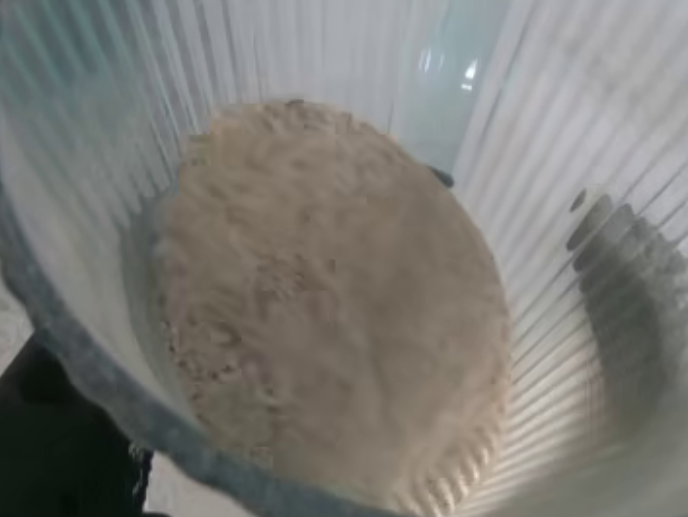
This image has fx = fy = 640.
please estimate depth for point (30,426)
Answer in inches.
2.9 inches
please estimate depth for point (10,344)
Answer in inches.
9.0 inches
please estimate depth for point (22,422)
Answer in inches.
2.9 inches
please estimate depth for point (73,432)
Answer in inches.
3.0 inches
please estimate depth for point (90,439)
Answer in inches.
2.9 inches
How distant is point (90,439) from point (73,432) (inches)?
0.1 inches
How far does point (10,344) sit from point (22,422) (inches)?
6.9 inches
